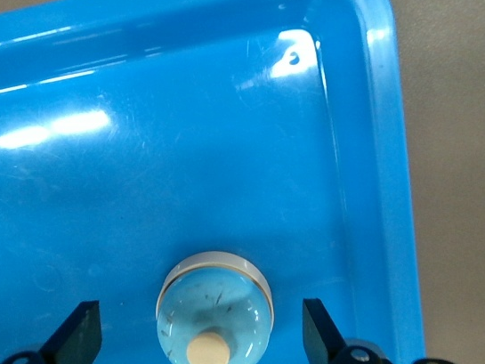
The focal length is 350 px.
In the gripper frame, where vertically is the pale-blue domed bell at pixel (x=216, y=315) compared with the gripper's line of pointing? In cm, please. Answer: down: 0.3 cm
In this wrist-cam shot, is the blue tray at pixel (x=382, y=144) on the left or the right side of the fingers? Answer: right
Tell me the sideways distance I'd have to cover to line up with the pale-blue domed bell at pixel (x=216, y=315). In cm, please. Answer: right: 0.7 cm
